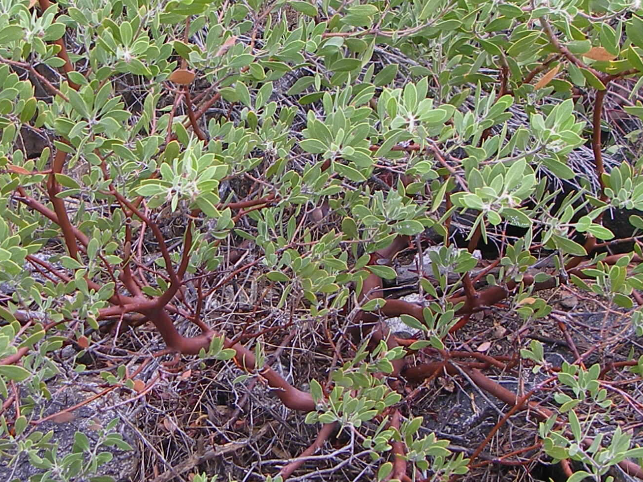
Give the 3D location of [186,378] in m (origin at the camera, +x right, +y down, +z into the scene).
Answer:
(-0.35, 0.36, 2.34)

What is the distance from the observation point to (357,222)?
2063mm

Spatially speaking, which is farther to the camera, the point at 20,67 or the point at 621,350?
the point at 621,350

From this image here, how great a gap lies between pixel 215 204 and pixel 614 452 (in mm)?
869

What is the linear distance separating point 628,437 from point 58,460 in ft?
4.14

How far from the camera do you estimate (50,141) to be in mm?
1705

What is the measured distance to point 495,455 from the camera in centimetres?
242

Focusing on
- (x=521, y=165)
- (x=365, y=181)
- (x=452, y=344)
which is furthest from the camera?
(x=452, y=344)

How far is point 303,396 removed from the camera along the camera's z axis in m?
2.25

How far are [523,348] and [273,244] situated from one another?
62cm

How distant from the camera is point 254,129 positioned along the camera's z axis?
1.97m

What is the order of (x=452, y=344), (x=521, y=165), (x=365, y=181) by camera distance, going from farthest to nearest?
(x=452, y=344) > (x=365, y=181) > (x=521, y=165)

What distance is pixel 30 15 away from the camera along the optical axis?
172 cm

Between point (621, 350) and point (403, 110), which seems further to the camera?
point (621, 350)

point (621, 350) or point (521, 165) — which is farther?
point (621, 350)

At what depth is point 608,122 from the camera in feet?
8.43

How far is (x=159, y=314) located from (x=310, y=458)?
0.54 metres

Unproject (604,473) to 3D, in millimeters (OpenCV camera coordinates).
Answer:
(608, 508, 2038)

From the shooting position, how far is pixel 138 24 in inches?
59.4

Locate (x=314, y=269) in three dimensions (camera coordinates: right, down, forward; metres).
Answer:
(-0.02, 0.06, 1.93)

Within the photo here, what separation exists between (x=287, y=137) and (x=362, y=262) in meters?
0.31

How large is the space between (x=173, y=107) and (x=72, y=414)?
2.74ft

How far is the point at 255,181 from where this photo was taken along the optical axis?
2.27 m
